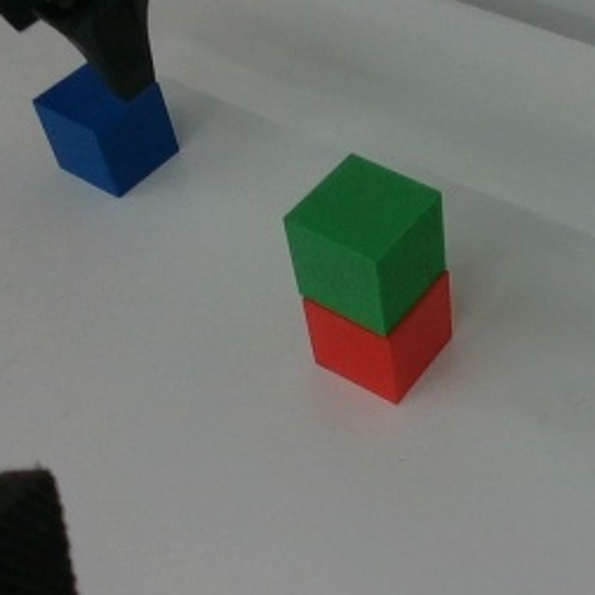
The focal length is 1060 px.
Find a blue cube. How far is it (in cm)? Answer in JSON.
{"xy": [104, 130], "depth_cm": 58.5}
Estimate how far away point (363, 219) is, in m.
0.448
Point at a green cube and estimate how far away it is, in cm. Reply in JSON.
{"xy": [363, 238], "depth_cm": 44.2}
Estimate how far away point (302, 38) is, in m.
0.707
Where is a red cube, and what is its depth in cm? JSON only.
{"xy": [379, 344], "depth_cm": 47.8}
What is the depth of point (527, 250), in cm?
57.6
